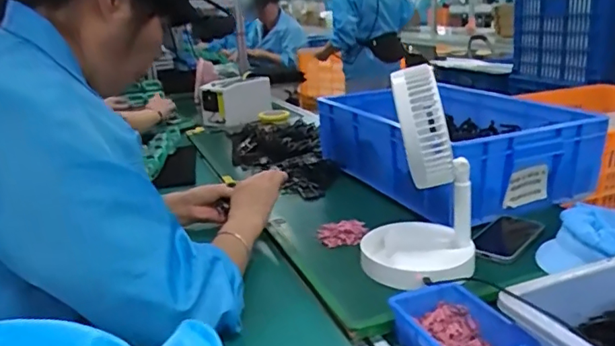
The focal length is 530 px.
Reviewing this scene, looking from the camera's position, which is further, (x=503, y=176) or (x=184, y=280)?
(x=503, y=176)

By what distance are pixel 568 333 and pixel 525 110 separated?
0.637m

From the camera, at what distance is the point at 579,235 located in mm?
692

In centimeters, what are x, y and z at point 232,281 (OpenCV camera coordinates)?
(-8.9, 12.9, 63.2)

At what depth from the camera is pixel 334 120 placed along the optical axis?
1082 millimetres

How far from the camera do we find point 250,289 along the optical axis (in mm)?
856

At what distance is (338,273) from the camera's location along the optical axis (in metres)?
0.846

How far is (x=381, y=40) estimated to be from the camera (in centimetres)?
212.3

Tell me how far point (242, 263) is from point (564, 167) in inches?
21.16

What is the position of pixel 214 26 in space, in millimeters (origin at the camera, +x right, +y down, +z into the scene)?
(-139, -218, 796)

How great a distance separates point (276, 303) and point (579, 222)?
47.0 centimetres

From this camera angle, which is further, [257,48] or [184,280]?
[257,48]

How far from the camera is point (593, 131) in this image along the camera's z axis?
0.846 m

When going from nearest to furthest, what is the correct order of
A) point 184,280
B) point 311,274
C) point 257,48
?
1. point 184,280
2. point 311,274
3. point 257,48

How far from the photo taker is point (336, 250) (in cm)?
84.1

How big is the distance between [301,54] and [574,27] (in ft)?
3.559

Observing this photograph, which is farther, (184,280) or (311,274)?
(311,274)

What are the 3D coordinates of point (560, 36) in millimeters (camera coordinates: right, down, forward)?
(745, -402, 1575)

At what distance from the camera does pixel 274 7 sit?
2.150 metres

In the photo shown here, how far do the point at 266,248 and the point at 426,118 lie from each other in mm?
436

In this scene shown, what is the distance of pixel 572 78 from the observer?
5.220 ft

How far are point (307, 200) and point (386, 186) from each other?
16.2cm

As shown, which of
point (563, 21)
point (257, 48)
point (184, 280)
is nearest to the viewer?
point (184, 280)
